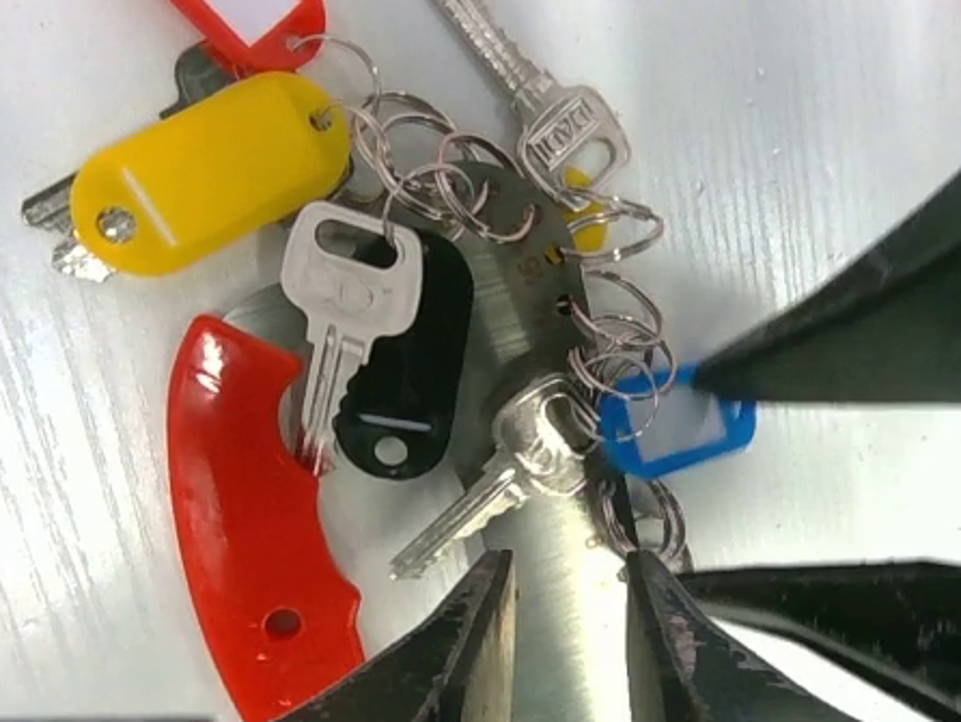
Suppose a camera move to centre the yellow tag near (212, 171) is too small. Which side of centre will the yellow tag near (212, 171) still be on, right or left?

left

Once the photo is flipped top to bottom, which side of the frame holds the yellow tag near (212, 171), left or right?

left

